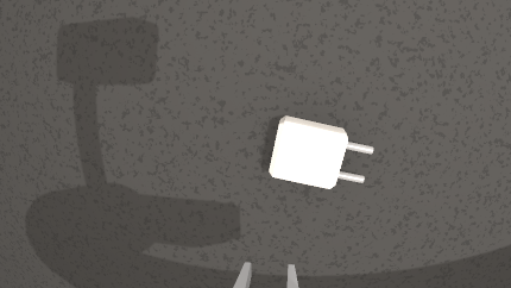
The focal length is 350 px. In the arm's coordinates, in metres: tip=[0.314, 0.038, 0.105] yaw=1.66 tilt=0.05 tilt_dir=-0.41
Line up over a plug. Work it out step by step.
Plug: at (311, 152)
Going straight down, the gripper lands at: (281, 191)
Error right in the image ≈ 0.018 m
Error up in the image ≈ 0.033 m
Image right, in the arm's axes = (cos(yaw), sin(yaw)) = (cos(1.66), sin(1.66)) = (-0.089, 0.996)
Image up, in the arm's axes = (-sin(yaw), cos(yaw)) = (-0.996, -0.089)
Move = error right × image right + error up × image up = 0.018 × (-0.089, 0.996) + 0.033 × (-0.996, -0.089) = (-0.034, 0.015) m
Target = tip + move = (0.314, 0.038) + (-0.034, 0.015) = (0.280, 0.053) m
Length of the move = √((-0.034)² + 0.015²) = 0.037 m
Already lined up (within 0.02 m)? 0.037 ≥ 0.02, so no
